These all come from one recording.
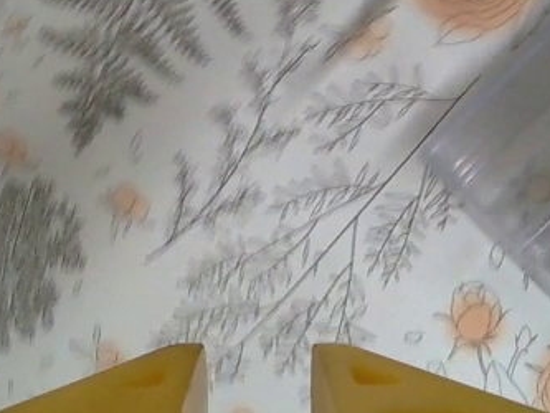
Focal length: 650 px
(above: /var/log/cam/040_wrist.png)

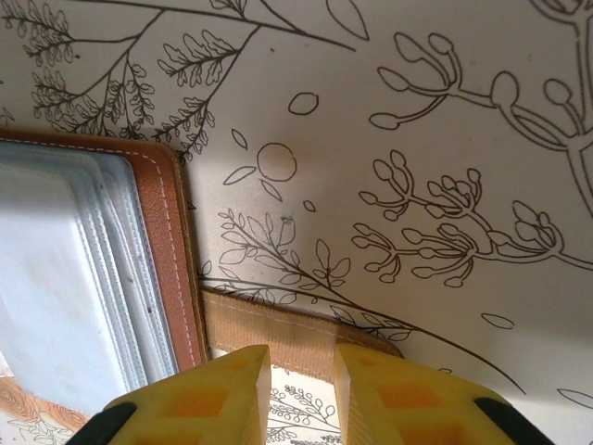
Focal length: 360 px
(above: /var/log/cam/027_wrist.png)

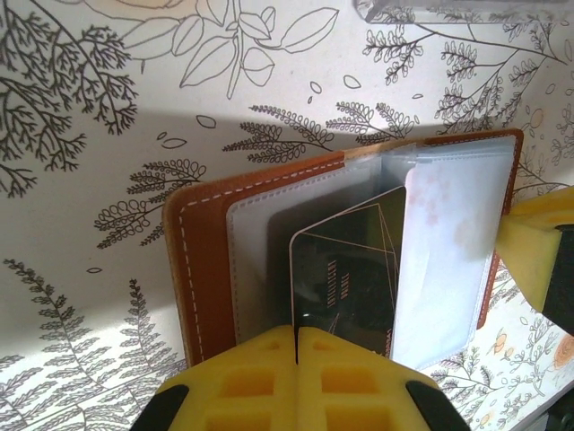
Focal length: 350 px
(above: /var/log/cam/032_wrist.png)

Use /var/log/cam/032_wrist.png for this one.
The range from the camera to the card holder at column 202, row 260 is 3.4 inches.
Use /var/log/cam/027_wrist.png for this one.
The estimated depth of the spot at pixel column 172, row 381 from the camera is 2.8 inches.
